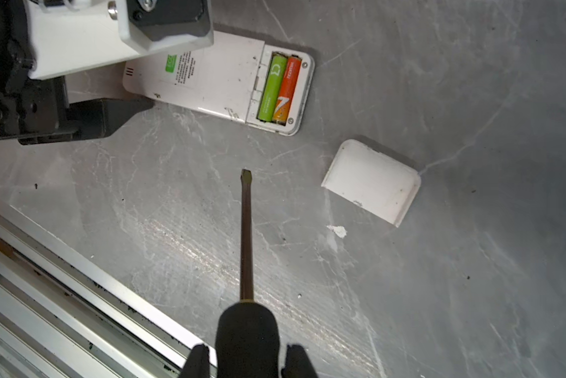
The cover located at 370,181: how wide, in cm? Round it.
approximately 4 cm
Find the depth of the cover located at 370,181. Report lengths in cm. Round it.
approximately 23 cm
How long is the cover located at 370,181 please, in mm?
approximately 59 mm
